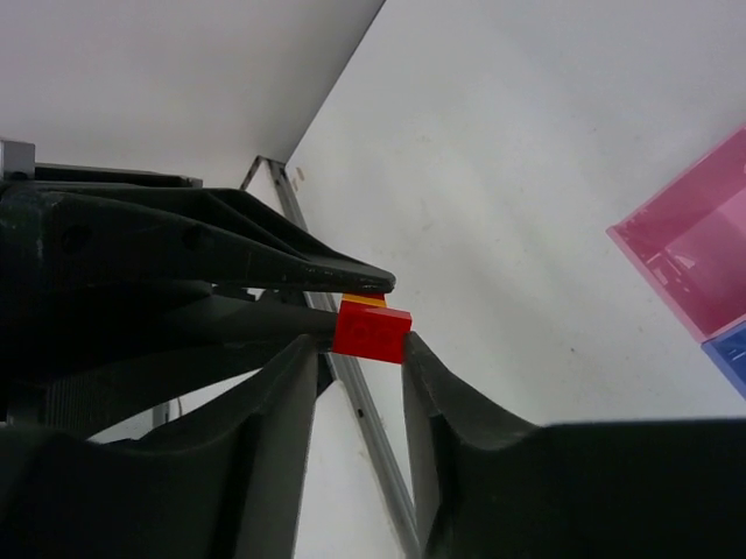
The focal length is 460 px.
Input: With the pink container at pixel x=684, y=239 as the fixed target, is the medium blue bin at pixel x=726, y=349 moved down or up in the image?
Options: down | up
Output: up
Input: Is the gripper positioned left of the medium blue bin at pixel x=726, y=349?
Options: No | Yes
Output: Yes
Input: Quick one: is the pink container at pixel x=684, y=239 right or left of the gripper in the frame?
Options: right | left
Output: right
